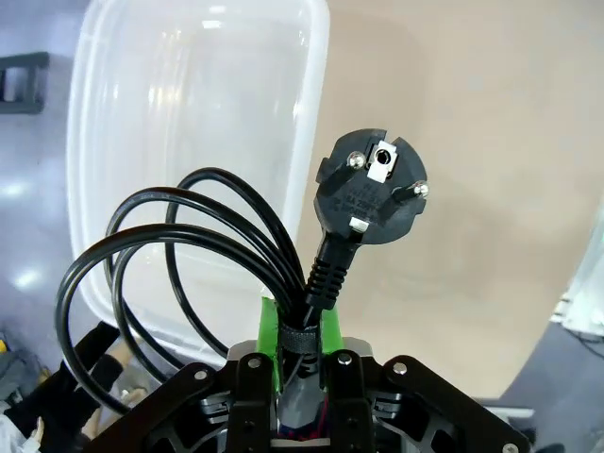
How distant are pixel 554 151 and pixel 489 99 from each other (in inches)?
3.72

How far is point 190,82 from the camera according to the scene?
0.319 m

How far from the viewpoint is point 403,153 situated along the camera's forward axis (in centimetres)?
10.5

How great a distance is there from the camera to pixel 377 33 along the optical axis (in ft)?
0.933

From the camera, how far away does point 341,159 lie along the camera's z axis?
108 millimetres

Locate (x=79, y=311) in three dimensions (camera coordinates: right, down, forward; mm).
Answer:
(-1352, 482, 1749)

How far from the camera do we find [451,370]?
39.5 cm

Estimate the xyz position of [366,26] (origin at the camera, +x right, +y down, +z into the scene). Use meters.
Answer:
(0.063, -0.198, 0.284)

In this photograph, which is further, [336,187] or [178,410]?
[336,187]

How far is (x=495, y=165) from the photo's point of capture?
30.5cm

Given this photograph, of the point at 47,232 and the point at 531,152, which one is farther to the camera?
the point at 47,232

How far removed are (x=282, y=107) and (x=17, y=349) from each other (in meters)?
3.067

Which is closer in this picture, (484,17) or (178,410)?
(178,410)

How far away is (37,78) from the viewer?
127.5cm

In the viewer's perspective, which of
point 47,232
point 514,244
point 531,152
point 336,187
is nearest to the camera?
point 336,187

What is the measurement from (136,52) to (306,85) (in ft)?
0.644

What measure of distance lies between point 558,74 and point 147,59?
1.405ft

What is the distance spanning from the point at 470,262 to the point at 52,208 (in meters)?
1.949

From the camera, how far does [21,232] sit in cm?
164.1

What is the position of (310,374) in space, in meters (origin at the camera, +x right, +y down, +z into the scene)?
(0.004, 0.062, 0.142)

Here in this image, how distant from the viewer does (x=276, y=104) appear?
1.030ft

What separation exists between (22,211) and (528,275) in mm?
2331

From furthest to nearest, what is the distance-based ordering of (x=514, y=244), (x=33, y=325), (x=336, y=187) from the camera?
(x=33, y=325) > (x=514, y=244) > (x=336, y=187)
